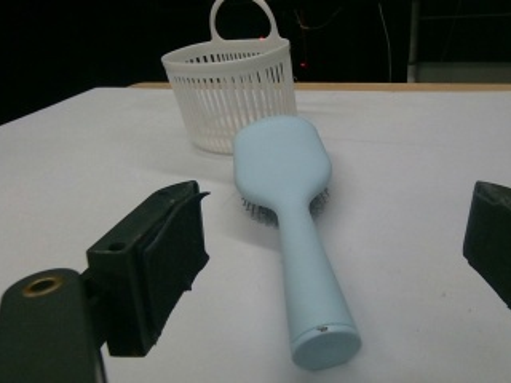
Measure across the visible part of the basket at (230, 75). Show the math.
True span ≈ 12.7 cm
Opposite edges: (177, 102), (287, 40)
Span in the image = √((287 - 177)² + (102 - 40)²) = 126 px
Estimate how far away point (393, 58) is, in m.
1.61
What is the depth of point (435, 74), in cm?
159.8
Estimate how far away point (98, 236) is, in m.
0.27
